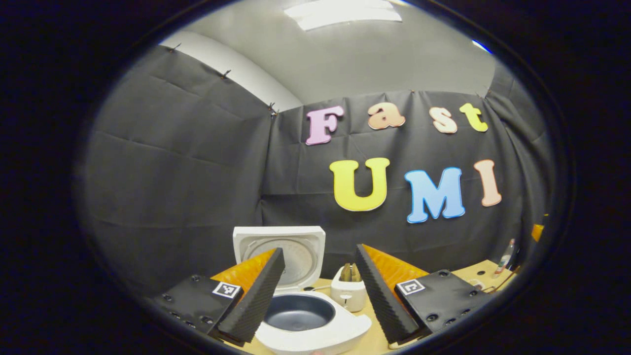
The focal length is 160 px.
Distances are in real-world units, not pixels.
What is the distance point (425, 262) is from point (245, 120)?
1636 millimetres

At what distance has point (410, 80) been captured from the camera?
1.688 metres

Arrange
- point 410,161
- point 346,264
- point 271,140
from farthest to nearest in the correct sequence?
point 271,140, point 410,161, point 346,264

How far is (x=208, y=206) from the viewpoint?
0.745 meters

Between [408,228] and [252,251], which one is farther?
[408,228]

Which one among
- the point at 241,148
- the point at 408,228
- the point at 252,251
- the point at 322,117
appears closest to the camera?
the point at 252,251

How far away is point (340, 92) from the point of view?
2.653m

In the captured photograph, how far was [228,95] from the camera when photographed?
88.9cm

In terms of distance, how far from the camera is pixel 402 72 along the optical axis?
1602 millimetres

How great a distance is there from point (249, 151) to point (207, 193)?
50.6 cm

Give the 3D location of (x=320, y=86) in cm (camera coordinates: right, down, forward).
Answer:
(8.9, -210.3, 259.0)

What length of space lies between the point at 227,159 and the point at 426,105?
1436mm

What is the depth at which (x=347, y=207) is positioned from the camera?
2.821ft

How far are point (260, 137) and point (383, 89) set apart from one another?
241.2 centimetres

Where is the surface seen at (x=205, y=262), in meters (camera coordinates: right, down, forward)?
(-0.636, 0.540, 0.618)

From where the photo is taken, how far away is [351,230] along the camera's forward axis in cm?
83.0

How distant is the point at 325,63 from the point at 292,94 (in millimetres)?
1195

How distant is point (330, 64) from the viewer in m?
1.963

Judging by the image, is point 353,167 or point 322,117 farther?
point 322,117

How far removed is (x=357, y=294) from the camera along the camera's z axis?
0.411 metres

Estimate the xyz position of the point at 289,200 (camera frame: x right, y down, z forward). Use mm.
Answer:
(-184, 157, 1050)

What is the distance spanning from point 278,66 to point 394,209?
3099 millimetres

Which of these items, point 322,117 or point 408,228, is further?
point 322,117
